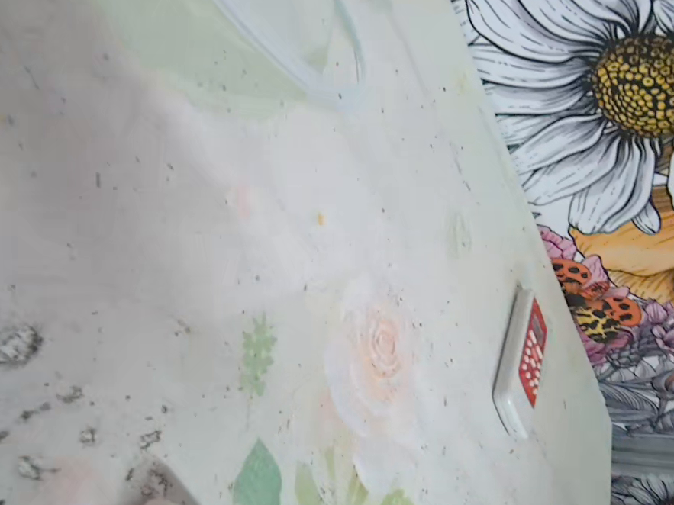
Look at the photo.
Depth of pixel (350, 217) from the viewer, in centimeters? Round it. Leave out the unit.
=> 31
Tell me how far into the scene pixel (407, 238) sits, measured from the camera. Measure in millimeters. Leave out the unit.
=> 363
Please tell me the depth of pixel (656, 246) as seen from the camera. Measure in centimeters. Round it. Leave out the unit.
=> 61
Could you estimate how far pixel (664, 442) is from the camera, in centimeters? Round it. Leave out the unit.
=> 83
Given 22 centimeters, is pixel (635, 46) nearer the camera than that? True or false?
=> False
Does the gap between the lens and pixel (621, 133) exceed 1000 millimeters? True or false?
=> False
